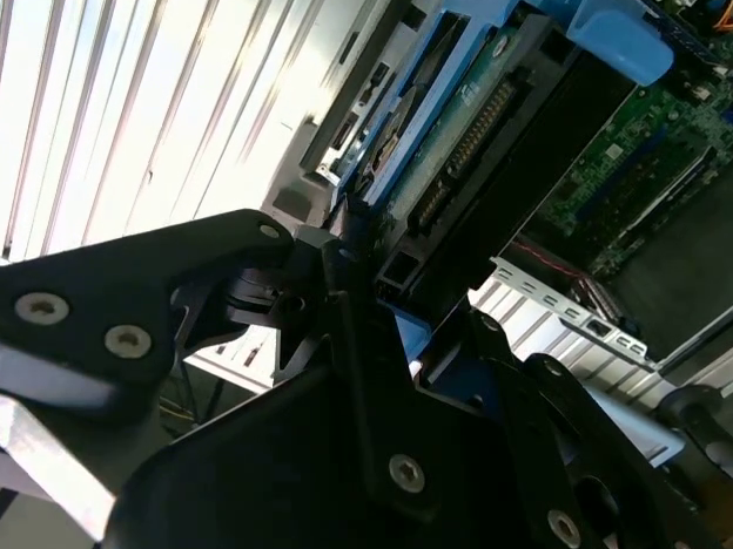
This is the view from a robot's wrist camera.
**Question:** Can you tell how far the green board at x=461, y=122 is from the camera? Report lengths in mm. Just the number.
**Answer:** 117

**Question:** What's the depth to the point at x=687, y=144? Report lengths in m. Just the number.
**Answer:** 0.392

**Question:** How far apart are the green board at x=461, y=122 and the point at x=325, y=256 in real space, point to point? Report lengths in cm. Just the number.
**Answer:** 4.8

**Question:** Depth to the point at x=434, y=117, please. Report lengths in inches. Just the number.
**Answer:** 5.3

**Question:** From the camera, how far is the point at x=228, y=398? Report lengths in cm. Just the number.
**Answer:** 165.2

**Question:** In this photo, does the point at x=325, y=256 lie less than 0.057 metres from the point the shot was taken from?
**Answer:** no

